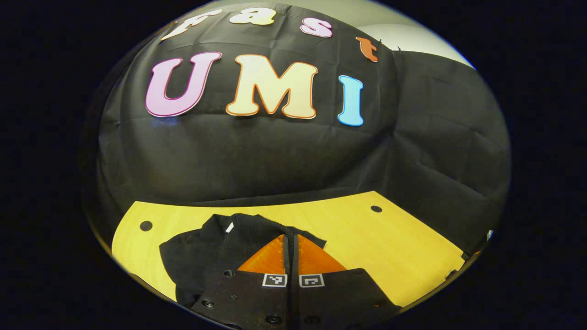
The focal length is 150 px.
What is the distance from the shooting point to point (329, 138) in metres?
0.567

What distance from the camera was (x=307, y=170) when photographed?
569 millimetres

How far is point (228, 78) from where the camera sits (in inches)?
14.91

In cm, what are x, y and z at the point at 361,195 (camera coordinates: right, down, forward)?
(31.4, 15.4, 61.4)

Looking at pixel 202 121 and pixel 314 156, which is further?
pixel 314 156

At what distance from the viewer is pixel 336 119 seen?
0.557 metres

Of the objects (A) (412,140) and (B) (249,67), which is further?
(A) (412,140)

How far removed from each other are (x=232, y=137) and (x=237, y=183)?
0.183m

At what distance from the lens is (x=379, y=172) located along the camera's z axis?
28.79 inches

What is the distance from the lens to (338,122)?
564 millimetres

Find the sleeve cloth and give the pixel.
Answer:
[257,227]

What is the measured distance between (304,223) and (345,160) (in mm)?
367

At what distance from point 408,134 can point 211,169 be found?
0.980 metres

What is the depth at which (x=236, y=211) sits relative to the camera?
0.431 m

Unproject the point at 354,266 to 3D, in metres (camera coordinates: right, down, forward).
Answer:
(0.147, 0.271, 0.248)

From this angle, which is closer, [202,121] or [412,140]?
[202,121]

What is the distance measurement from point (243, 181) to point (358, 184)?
21.78 inches

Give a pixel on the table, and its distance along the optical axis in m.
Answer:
[390,238], 0.331 m

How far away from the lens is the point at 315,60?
0.461m
